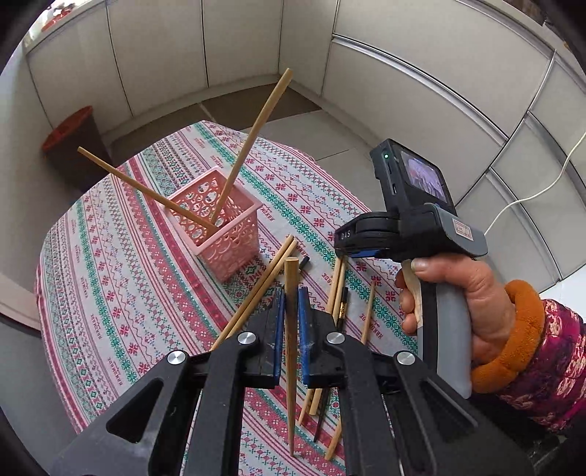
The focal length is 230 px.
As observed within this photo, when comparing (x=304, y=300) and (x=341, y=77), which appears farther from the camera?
(x=341, y=77)

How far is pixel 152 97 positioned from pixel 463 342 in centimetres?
122.9

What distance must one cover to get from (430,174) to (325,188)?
0.19 m

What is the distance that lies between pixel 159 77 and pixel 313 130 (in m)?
0.75

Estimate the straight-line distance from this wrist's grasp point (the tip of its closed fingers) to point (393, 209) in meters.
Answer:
0.10

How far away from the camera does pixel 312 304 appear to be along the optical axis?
26.3cm

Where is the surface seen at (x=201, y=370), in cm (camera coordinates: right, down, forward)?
(-3.3, 4.8, 6.8)

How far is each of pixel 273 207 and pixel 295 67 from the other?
985 millimetres

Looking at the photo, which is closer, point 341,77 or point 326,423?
point 326,423

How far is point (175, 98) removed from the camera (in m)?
0.83

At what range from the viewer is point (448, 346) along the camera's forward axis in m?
0.11

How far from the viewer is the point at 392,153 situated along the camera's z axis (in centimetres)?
16.6

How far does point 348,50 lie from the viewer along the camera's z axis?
59.7 centimetres

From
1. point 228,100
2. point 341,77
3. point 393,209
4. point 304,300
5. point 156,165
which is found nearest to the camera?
point 304,300

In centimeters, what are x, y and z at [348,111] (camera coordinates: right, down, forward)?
(22.8, -52.4, 79.6)

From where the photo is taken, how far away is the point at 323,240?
0.31 m

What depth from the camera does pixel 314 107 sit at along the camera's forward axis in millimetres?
970

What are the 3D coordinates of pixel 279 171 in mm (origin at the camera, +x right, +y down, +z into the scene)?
(-21, -113, 365)

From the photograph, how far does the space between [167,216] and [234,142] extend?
26.8 centimetres

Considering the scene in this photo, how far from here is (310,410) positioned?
0.20 m

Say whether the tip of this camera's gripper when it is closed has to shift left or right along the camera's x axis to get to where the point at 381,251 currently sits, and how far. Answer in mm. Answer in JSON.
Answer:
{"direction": "right", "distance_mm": 67}

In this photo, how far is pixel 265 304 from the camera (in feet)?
0.85

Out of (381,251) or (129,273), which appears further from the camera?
(129,273)

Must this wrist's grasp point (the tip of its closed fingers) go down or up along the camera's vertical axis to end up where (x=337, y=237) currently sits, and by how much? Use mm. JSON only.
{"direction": "up", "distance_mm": 37}

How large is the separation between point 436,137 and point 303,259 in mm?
599

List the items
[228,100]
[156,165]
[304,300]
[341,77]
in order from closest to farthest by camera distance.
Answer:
[304,300]
[156,165]
[341,77]
[228,100]

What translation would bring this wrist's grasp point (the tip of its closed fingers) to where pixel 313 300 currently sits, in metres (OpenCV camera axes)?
(0.025, 0.038, 0.135)
